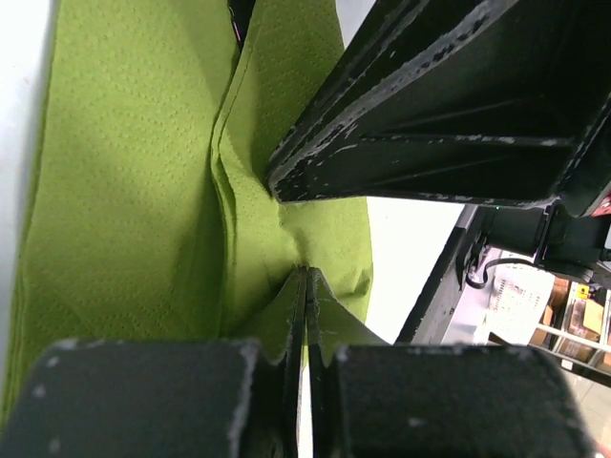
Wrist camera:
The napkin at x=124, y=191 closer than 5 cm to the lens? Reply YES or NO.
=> NO.
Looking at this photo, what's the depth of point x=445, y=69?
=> 8.7 cm.
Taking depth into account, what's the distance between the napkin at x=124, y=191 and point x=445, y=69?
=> 8.0 cm.
